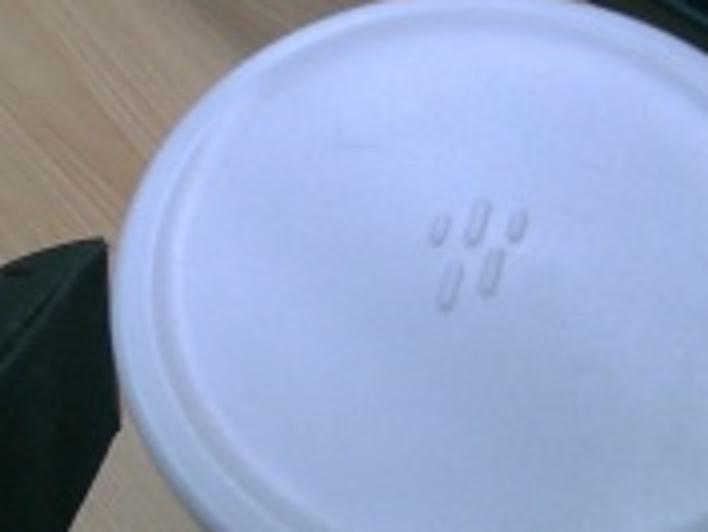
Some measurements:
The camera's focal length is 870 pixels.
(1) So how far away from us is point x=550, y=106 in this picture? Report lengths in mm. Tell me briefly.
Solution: Point x=550, y=106 has a depth from the camera of 83 millimeters.
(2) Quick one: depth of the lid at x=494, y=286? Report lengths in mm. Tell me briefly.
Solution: From the viewpoint of this photo, the lid at x=494, y=286 is 78 millimeters away.
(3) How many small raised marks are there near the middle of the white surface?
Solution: Five marks
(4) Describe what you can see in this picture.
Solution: A large, pale round object that looks like a lid or plate fills most of the view, with a few small raised marks near its middle. It sits over a light wood-grain surface, and a dark angular piece pokes in from the left. The picture is a little blurry.
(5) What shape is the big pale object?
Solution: It is round, with a raised rim around its edge.
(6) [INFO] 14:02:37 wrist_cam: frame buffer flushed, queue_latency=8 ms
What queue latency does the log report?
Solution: 8 ms
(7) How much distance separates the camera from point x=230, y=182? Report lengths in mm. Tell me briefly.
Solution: From where the picture was taken, point x=230, y=182 is about 75 millimeters away.
